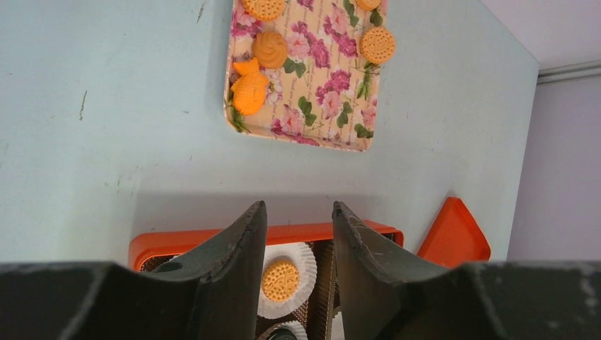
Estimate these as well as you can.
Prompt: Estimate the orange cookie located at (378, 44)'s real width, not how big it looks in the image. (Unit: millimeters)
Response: 47 millimeters

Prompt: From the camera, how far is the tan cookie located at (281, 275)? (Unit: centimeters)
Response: I'd estimate 35.6 centimeters.

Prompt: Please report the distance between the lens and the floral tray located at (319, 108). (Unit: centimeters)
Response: I'd say 38.4 centimeters.

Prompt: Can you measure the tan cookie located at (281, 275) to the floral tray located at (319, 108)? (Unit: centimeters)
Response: Looks like 21.0 centimeters.

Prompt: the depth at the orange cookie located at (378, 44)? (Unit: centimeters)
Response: Somewhere near 40.7 centimeters.

